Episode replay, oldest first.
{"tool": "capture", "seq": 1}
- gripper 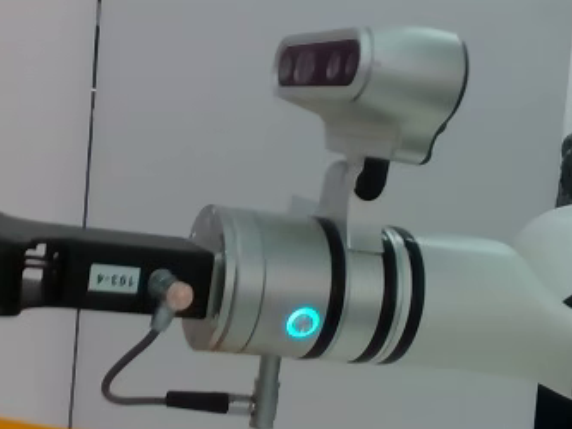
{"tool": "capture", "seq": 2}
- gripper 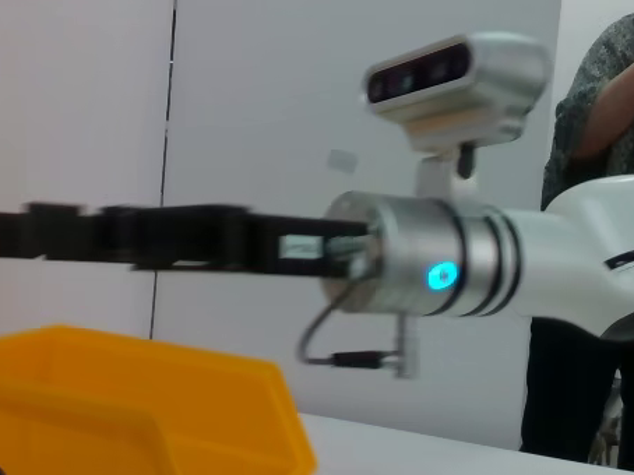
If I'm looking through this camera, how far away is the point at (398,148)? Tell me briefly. That's 87.0 cm.
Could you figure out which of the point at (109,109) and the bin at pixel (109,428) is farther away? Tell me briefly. The point at (109,109), I'd say.
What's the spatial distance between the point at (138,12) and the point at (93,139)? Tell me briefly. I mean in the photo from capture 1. 11.7 cm
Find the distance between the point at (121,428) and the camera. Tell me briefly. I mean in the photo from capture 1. Close to 91.9 cm.
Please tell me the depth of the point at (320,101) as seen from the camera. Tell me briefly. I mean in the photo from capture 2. Looks like 88.8 cm.
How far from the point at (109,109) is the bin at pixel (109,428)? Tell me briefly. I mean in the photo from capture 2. I get 44.0 cm.
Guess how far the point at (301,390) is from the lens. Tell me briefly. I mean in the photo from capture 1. Around 88.1 cm.
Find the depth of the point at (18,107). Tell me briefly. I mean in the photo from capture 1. Estimated at 81.8 cm.
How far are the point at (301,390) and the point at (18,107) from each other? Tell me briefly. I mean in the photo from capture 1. They're about 32.6 cm apart.
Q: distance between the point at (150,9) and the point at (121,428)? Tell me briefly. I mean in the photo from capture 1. Around 37.0 cm, point to point.
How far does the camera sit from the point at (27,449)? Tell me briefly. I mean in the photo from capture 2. 47.4 cm from the camera.
